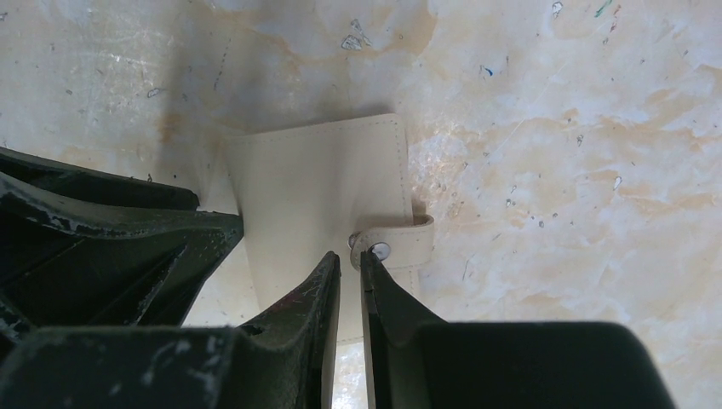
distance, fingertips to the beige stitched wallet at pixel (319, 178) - 38mm
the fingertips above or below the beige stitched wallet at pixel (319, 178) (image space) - below
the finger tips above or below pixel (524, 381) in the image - above
